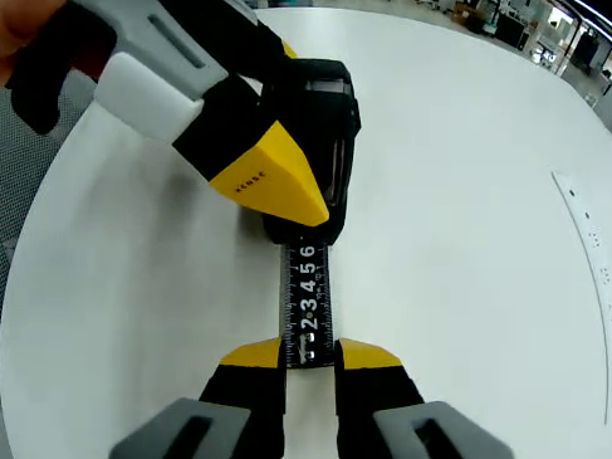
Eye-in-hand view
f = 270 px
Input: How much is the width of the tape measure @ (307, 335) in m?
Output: 0.023m
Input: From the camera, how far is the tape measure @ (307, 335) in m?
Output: 0.113m
